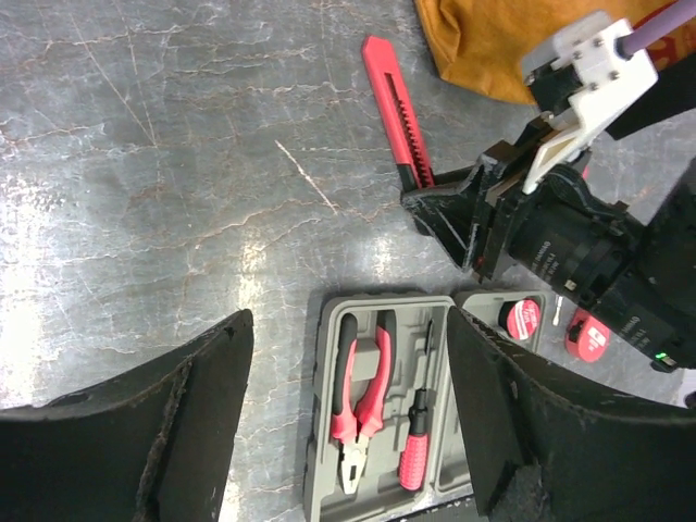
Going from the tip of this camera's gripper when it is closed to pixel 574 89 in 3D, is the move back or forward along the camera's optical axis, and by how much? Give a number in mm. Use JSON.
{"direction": "forward", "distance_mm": 35}

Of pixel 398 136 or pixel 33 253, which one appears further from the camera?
pixel 398 136

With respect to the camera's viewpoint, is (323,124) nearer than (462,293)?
Yes

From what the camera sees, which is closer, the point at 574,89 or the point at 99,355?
the point at 574,89

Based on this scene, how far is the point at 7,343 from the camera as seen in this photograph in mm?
234

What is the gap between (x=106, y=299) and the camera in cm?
25.4

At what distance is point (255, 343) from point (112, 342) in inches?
3.59

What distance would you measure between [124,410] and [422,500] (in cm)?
44.7

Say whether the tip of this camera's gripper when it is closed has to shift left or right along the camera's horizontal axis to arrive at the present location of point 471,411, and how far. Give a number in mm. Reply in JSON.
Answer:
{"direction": "right", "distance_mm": 34}

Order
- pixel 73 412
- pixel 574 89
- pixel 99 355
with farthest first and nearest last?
pixel 99 355 > pixel 574 89 > pixel 73 412

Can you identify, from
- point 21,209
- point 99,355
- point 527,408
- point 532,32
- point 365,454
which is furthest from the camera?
point 365,454

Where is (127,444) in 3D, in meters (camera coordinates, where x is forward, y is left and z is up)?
(0.065, 0.035, -0.028)

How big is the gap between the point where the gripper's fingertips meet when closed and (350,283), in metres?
0.190

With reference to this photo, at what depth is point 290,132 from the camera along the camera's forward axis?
0.291m

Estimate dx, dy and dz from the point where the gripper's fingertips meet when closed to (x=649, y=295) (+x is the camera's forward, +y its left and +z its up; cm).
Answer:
(6.0, -14.8, 0.3)

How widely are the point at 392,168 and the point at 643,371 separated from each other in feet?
1.815

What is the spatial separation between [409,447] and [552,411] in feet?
1.117

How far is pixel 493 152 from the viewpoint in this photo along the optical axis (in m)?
0.233

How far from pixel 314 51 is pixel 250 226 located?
12.7 centimetres

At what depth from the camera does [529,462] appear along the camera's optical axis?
0.261 feet

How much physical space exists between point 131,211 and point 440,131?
243mm

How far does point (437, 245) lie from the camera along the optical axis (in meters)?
0.377

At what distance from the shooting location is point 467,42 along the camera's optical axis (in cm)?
31.7

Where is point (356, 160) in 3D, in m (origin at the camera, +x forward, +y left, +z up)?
(0.320, -0.001, 0.077)

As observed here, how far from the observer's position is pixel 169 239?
0.265 meters

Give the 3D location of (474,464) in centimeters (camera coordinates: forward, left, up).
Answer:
(11.5, -3.3, -5.5)

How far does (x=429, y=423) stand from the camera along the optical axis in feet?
1.271
